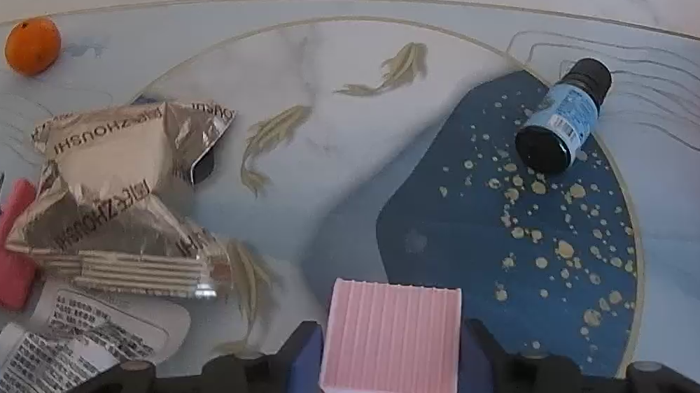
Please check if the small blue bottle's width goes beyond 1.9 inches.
no
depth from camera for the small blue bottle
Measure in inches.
around 7.6 inches
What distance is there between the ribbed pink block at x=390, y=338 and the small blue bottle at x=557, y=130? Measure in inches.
around 4.1 inches
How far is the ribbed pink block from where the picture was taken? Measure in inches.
around 5.8 inches
